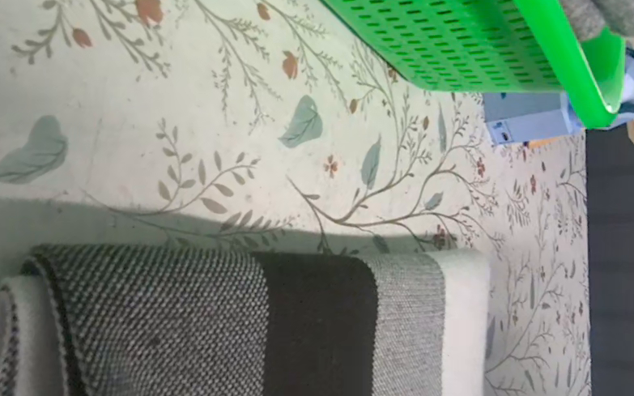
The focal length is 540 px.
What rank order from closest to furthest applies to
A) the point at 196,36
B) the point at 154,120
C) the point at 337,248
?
the point at 154,120 < the point at 196,36 < the point at 337,248

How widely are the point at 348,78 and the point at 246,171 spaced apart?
0.302 ft

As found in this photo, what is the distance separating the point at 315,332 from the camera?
0.671 ft

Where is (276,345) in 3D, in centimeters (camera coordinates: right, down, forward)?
(-1.5, 4.8, 18.5)

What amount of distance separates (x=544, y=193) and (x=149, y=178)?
462mm

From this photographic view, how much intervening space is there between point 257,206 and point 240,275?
0.049 meters

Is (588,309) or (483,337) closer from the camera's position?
(483,337)

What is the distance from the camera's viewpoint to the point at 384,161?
0.308 m

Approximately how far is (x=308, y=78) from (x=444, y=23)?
61 mm

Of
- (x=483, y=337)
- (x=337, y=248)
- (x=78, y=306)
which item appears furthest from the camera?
(x=483, y=337)

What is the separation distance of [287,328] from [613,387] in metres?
0.646

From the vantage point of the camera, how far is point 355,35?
0.958 ft

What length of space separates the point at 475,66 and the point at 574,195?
1.348ft

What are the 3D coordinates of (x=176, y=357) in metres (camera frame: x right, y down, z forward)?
(-0.041, 0.043, 0.150)

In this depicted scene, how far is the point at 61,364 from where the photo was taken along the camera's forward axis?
12.1 cm

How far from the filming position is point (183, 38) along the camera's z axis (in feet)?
0.635

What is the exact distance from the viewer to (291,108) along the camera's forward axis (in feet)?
0.798

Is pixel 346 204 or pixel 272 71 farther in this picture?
pixel 346 204

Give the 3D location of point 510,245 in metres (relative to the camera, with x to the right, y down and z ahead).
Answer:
(0.151, 0.037, 0.465)

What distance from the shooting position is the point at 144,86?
0.581ft

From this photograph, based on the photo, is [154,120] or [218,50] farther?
[218,50]

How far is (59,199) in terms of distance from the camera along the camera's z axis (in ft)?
0.488

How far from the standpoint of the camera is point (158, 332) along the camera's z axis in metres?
0.144
